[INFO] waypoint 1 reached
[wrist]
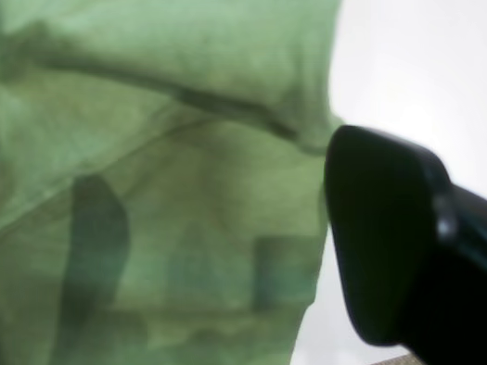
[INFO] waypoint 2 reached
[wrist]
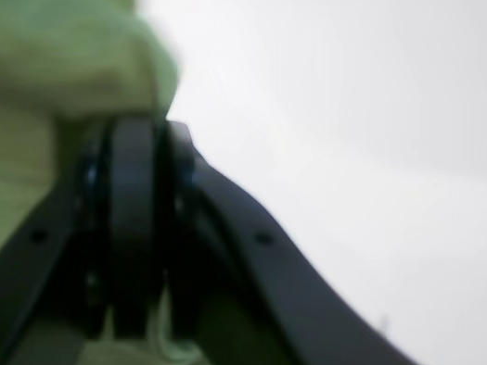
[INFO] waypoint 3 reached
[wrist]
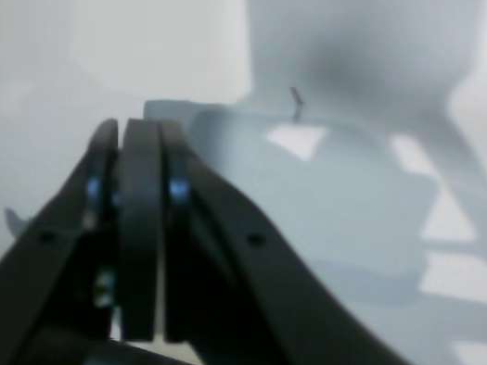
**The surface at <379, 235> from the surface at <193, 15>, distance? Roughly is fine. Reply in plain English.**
Somewhere around 71 millimetres.

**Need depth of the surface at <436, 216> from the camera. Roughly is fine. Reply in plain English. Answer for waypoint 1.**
Somewhere near 74 millimetres.

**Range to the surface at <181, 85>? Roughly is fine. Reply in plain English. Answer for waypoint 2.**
Approximately 173 millimetres.

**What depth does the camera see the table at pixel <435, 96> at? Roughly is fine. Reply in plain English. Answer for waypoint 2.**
195 millimetres, roughly.

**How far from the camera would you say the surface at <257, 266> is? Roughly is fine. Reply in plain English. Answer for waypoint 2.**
It's roughly 76 millimetres from the lens.

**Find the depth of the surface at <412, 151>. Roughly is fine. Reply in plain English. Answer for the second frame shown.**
197 millimetres from the camera.

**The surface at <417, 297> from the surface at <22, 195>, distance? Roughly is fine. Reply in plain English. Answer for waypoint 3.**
It's about 122 millimetres.

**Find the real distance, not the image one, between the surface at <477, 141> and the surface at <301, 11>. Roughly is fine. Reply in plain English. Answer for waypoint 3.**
46 millimetres

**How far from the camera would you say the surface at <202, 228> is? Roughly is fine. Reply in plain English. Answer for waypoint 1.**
It's roughly 184 millimetres from the lens.

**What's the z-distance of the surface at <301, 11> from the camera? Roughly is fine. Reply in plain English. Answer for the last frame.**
Its depth is about 112 millimetres.

